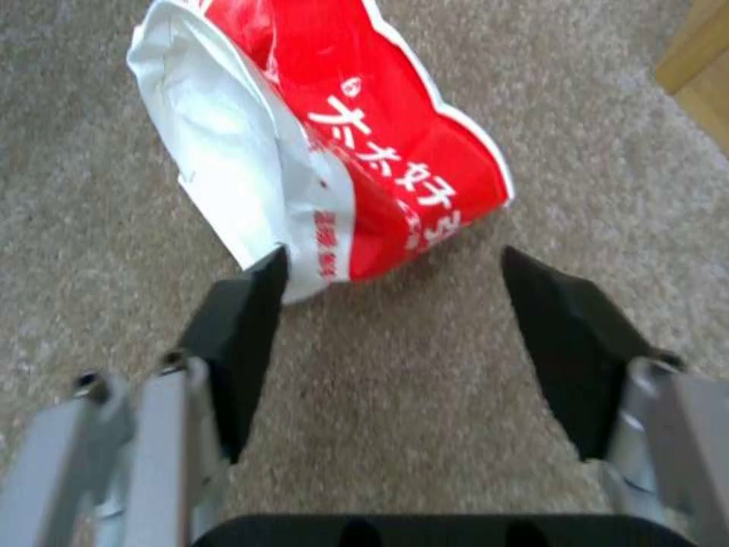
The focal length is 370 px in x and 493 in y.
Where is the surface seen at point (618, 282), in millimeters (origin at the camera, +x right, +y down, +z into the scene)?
(140, 4, 200)

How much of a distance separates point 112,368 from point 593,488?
0.23m

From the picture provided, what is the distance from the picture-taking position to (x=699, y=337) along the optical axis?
0.653 ft

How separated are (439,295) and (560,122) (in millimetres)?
110

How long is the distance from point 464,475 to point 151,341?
0.506 ft

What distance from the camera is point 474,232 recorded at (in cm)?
19.6

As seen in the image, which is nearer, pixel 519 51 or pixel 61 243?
pixel 61 243

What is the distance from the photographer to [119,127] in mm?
186

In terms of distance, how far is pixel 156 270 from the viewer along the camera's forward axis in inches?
6.91

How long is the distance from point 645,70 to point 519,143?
3.87 inches

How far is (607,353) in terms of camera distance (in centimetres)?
7.8

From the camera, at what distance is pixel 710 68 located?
0.661 ft

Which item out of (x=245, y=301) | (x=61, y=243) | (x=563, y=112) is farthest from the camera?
(x=563, y=112)

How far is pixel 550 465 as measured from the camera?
17.9 centimetres

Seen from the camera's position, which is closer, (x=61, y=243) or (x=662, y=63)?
(x=61, y=243)

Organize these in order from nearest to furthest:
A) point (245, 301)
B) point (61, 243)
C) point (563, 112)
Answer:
point (245, 301) → point (61, 243) → point (563, 112)

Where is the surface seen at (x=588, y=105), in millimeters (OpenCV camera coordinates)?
(135, -75, 218)

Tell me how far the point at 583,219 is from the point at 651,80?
0.09 m

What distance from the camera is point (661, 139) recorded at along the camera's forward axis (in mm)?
219

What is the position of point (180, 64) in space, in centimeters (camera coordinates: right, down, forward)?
(-7.1, -6.0, 14.1)

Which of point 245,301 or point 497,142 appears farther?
point 497,142

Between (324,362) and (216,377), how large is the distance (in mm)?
99

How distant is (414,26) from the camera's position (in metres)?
0.21
